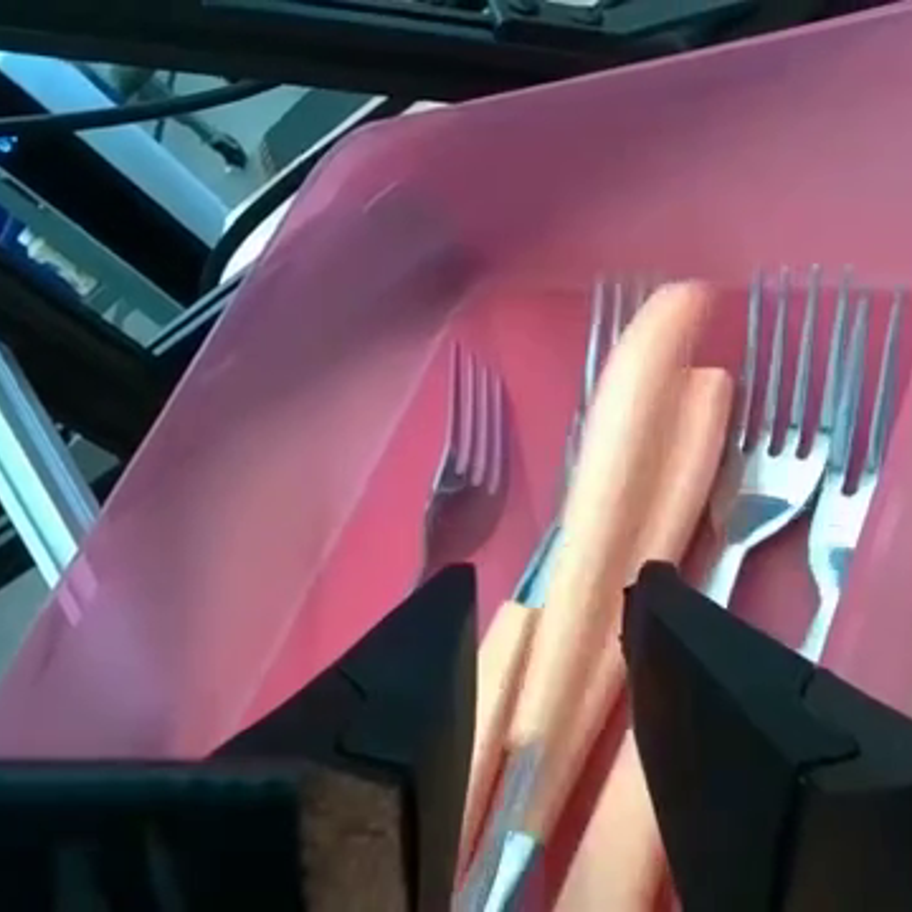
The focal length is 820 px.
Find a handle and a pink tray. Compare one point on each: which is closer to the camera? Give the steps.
Handle: pixel (642, 381), depth ~ 18.7 cm
Pink tray: pixel (822, 143), depth ~ 16.2 cm
Depths: 16.2 < 18.7
Closer: pink tray
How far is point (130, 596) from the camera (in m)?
0.233
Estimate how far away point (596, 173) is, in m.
0.203
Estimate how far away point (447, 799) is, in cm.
7.5
